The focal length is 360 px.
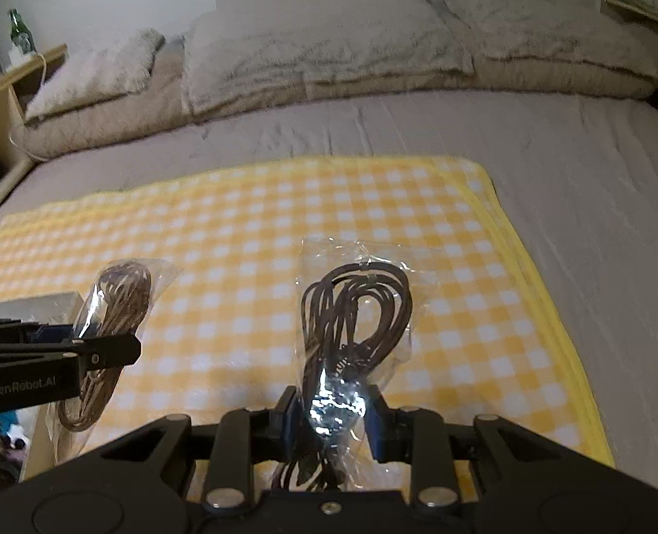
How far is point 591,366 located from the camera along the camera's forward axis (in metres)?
0.27

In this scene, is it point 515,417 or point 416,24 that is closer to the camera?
point 515,417

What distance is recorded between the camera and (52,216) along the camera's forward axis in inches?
21.53

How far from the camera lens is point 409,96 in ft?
2.48

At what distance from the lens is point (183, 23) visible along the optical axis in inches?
35.49

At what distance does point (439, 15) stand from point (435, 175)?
2.072 ft

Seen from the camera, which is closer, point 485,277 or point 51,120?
point 485,277

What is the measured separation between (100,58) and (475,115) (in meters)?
0.94

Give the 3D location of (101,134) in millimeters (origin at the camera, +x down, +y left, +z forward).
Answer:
(-347, 566, 734)

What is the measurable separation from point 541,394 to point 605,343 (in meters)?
0.10

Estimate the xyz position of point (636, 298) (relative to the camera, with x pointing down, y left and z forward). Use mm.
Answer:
(26, -364, 312)

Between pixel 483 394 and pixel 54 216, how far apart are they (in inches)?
29.38

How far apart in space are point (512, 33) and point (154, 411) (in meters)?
1.09

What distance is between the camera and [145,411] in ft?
0.93

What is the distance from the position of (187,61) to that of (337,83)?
15.48 inches

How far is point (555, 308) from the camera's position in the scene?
0.32 m

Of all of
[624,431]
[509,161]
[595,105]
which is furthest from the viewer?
[595,105]

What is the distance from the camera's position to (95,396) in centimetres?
17.2

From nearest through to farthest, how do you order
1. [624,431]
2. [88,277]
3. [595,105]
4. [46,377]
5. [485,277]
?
1. [46,377]
2. [624,431]
3. [485,277]
4. [88,277]
5. [595,105]

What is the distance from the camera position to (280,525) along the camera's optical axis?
0.05m

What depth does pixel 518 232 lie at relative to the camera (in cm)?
41.2

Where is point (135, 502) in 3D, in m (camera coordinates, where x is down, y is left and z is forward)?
(0.039, 0.034, 0.046)

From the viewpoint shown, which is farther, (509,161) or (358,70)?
(358,70)
